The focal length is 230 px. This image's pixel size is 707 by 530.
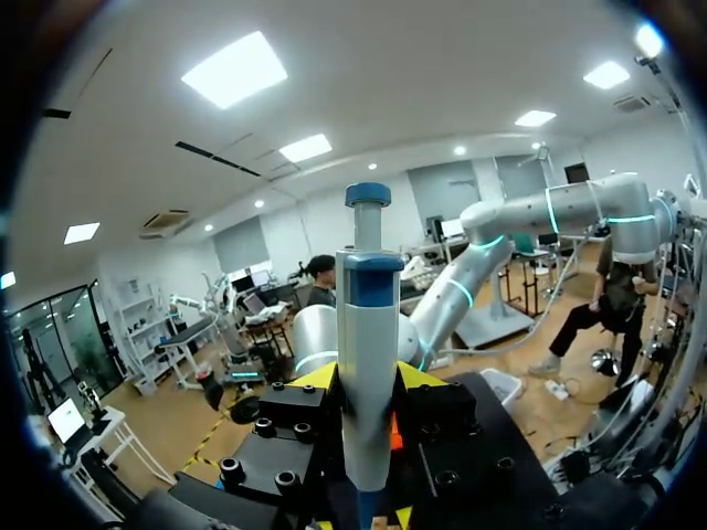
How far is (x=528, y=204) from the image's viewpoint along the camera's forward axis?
40.7cm

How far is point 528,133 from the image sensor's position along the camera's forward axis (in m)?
3.113

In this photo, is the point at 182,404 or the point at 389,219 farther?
the point at 389,219

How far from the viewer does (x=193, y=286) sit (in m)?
4.525

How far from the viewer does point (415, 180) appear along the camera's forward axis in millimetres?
5033

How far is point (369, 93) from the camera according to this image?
1.750m

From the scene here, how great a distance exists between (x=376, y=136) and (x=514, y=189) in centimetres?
415.4

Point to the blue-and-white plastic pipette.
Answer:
(369, 320)

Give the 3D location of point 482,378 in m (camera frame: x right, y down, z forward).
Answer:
(0.391, 0.340, 0.660)

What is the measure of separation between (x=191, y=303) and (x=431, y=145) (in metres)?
4.209

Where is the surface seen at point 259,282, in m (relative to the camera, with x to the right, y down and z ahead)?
(-2.593, 0.142, 5.361)

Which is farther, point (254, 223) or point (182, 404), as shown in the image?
point (254, 223)

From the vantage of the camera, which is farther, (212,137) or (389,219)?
(389,219)

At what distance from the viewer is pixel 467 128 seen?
300.6cm

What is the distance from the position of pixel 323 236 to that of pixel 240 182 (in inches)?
99.29

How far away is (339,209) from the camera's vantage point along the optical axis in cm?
516.7

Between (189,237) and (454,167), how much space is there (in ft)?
21.544

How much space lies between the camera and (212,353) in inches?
136.63
